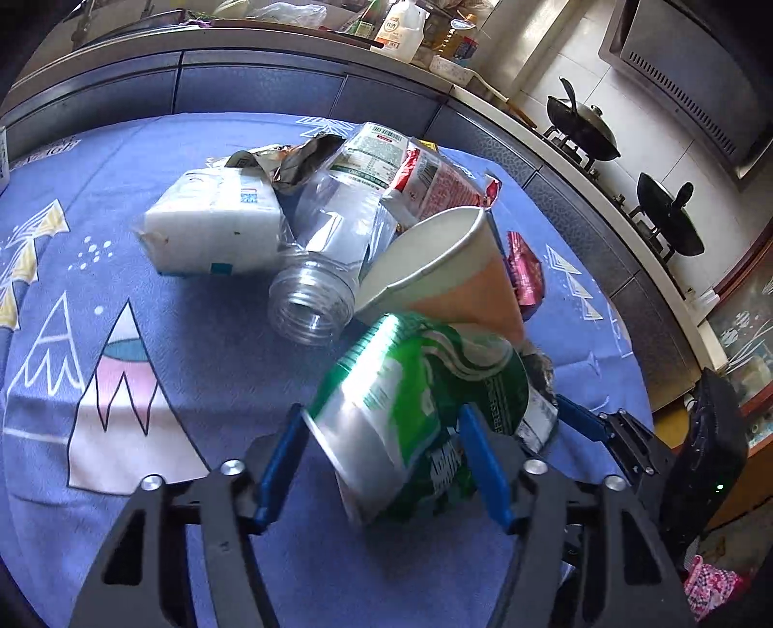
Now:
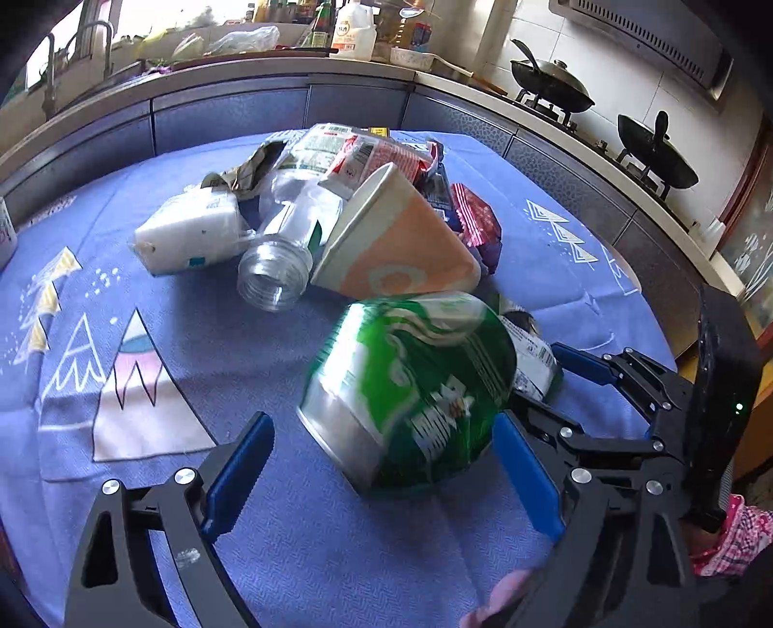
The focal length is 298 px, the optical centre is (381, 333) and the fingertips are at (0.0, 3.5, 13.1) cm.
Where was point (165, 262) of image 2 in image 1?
[178, 260]
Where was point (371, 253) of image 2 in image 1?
[435, 302]
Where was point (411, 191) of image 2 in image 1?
[493, 247]
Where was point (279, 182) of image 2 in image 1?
[329, 185]
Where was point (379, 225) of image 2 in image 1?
[454, 276]
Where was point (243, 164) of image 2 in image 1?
[284, 151]
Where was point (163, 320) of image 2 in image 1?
[160, 324]
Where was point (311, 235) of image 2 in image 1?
[362, 262]
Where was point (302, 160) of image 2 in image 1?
[358, 164]
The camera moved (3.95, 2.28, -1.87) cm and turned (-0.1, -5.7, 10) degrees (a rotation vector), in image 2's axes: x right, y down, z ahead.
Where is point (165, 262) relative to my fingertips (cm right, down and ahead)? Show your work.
Match in image 1: (178, 260)
Lens distortion: too large to triangulate
Depth ≈ 12.8 cm
Right of the camera ≈ -11.9 cm
Down from the camera ≈ -3.9 cm
Offset = (right, down, depth) − fingertips = (-11.9, -3.9, 12.8) − (0.0, 3.5, 13.1) = (-11.9, -7.4, -0.3) cm
Is that point where the fingertips would close? no
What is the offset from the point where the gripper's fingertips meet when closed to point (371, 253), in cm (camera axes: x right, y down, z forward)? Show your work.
Match in image 1: (435, 302)
Lens distortion: small
With the camera's turn undone = (435, 302) rotated by (0.1, 5.7, -10) degrees = (460, 289)
Shift in x = 460 − 371 = 89 px
Pixels from centre = 460 − 381 = 79 px
Depth = (focal length × move right − pixels from centre × move ahead) / shift = (298 × 3.95 − 79 × (-1.87)) / 89 = (1177.1 − (-147.73)) / 89 = 1324.83 / 89 = 14.9 cm
Right of the camera = (x − centre x) × depth / focal length = (371 − 381) × 14.9 / 298 = -0.5 cm
Down from the camera = (y − centre y) × depth / focal length = (253 − 333) × 14.9 / 298 = -4.0 cm
Offset = (right, down, depth) − fingertips = (-0.5, -4.0, 14.9) − (0.0, 3.5, 13.1) = (-0.5, -7.5, 1.8) cm
Is that point where the fingertips would close? no
